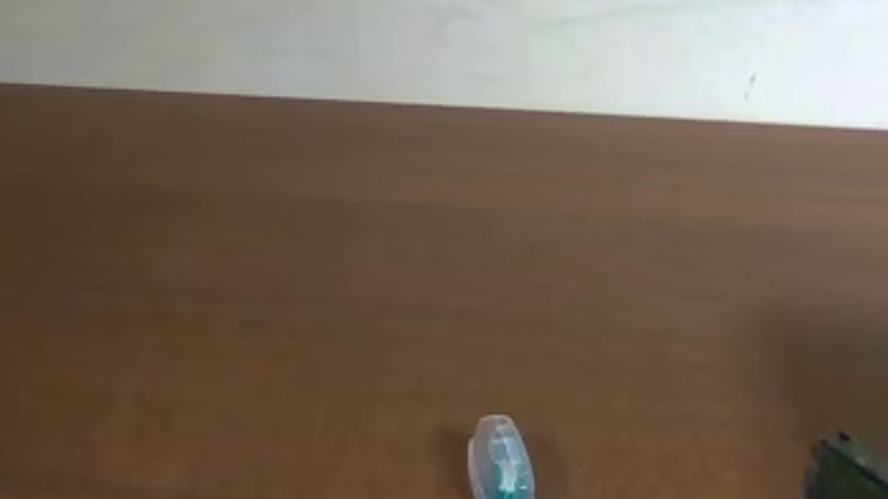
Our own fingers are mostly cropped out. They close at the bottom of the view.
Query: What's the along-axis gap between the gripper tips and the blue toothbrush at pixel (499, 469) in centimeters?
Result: 15.0 centimeters
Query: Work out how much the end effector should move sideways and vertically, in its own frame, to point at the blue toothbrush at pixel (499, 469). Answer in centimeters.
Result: Right: 3.5 centimeters and down: 14.4 centimeters
